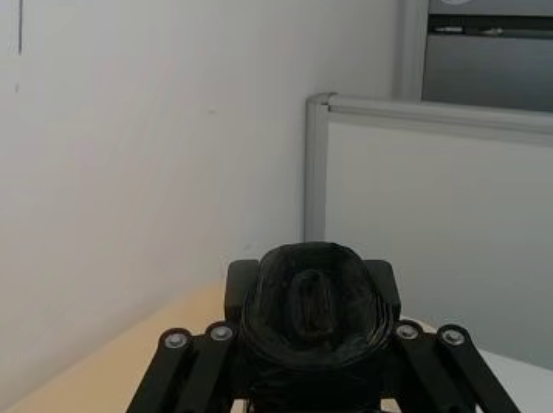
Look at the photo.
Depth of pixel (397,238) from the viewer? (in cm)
75.7 cm
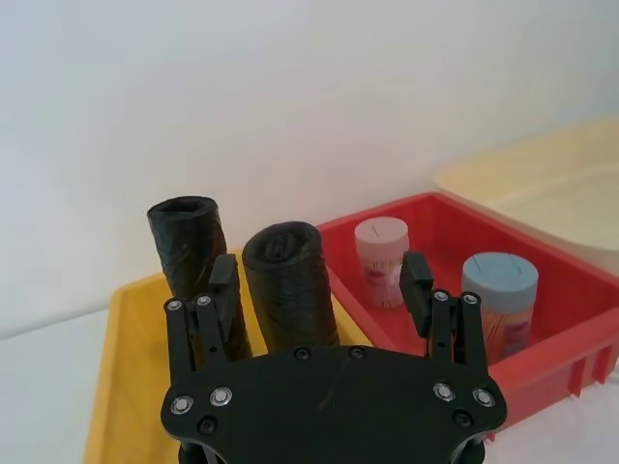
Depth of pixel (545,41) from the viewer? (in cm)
52.3 cm
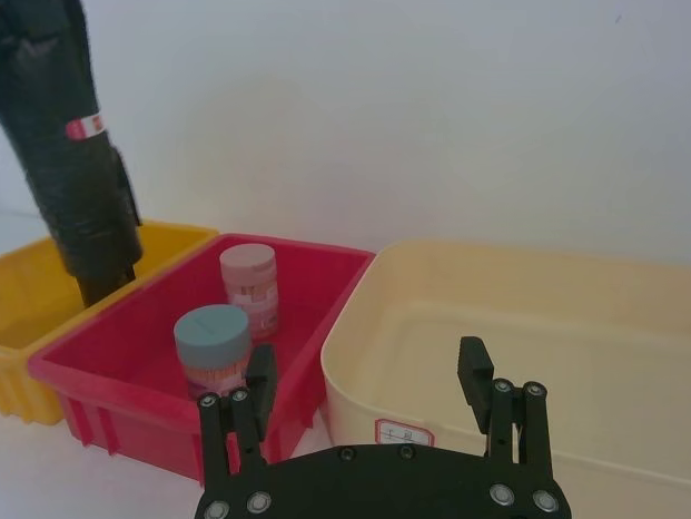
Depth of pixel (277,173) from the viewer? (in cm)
54.2 cm
